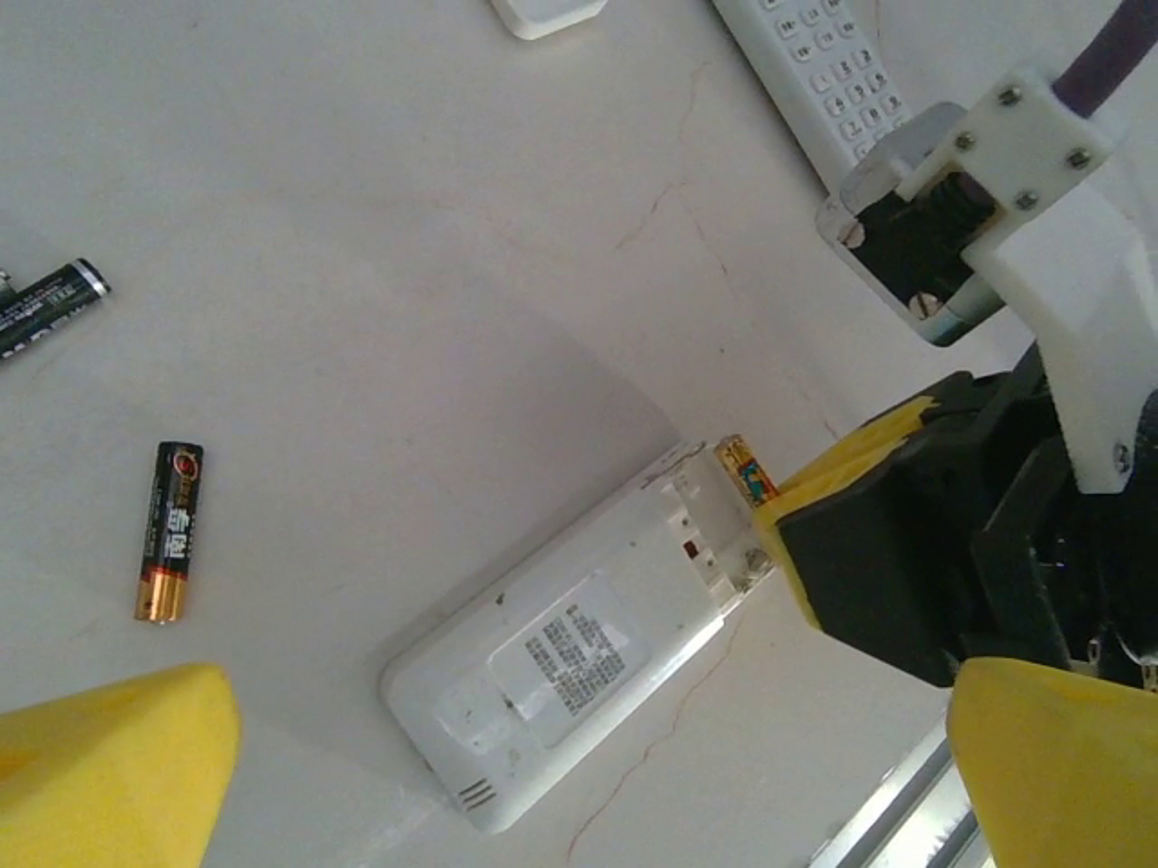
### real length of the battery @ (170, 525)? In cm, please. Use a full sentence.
Measured along its longest side, the battery @ (170, 525) is about 4.3 cm.

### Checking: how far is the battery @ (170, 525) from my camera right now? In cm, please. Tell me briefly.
The battery @ (170, 525) appears at a camera distance of 16.9 cm.

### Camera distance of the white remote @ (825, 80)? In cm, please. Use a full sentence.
The image puts the white remote @ (825, 80) at a depth of 26.5 cm.

